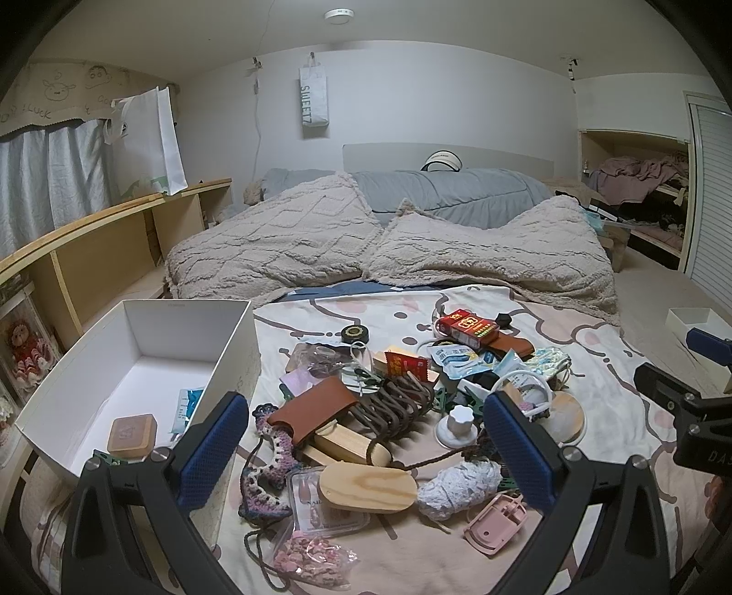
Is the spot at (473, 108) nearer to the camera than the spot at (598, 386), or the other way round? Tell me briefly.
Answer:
Going with the spot at (598, 386).
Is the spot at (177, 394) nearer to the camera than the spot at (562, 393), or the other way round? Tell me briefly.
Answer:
Going with the spot at (562, 393).
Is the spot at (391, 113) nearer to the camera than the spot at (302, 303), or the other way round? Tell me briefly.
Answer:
Going with the spot at (302, 303).
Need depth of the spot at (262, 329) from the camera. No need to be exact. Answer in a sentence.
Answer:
That's 52 centimeters.
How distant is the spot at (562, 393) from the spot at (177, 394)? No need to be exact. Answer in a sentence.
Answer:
It comes to 55 centimeters.
